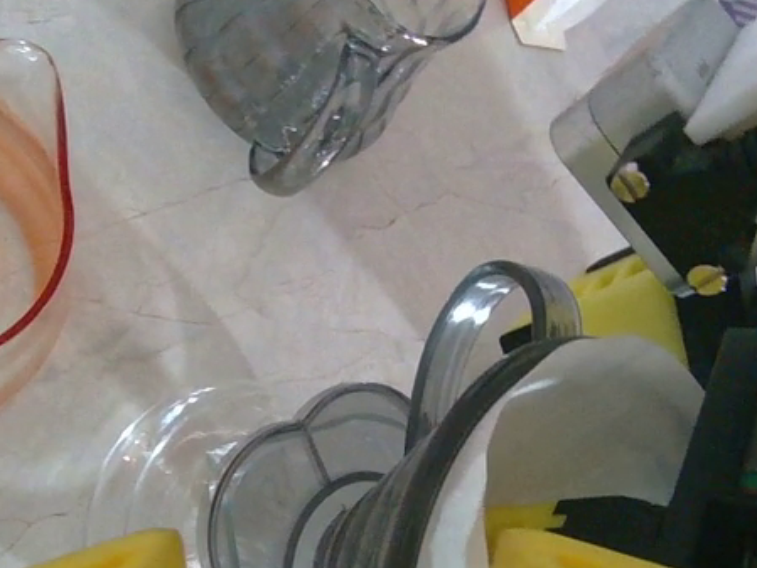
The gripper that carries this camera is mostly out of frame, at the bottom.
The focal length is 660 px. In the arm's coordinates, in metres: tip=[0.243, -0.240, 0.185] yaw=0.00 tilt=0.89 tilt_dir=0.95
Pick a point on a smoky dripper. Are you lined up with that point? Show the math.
Smoky dripper: pixel (386, 531)
Going straight down, the gripper lands at: (54, 509)
Error right in the image ~ 0.011 m
Error up in the image ~ 0.004 m
Image right, in the arm's axes = (cos(yaw), sin(yaw)) = (cos(0.00), sin(0.00)) = (1.000, 0.000)
Image up, in the arm's axes = (-sin(yaw), cos(yaw)) = (0.000, 1.000)
Move = error right * image right + error up * image up = 0.011 * (1.000, 0.000) + 0.004 * (0.000, 1.000) = (0.011, 0.004) m
New position = tip + move = (0.243, -0.240) + (0.011, 0.004) = (0.254, -0.236) m
Distance to move = sqrt(0.011**2 + 0.004**2) = 0.012 m
Lined up (within 0.02 m)? 0.012 < 0.02, so yes
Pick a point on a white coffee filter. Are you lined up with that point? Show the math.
White coffee filter: pixel (590, 413)
Going straight down, the gripper lands at: (54, 509)
Error right in the image ~ 0.051 m
Error up in the image ~ 0.023 m
Image right, in the arm's axes = (cos(yaw), sin(yaw)) = (cos(0.00), sin(0.00)) = (1.000, 0.000)
Image up, in the arm's axes = (-sin(yaw), cos(yaw)) = (0.000, 1.000)
Move = error right * image right + error up * image up = 0.051 * (1.000, 0.000) + 0.023 * (0.000, 1.000) = (0.051, 0.023) m
New position = tip + move = (0.243, -0.240) + (0.051, 0.023) = (0.294, -0.217) m
Distance to move = sqrt(0.051**2 + 0.023**2) = 0.056 m
Lined up (within 0.02 m)? 0.056 >= 0.02, so no
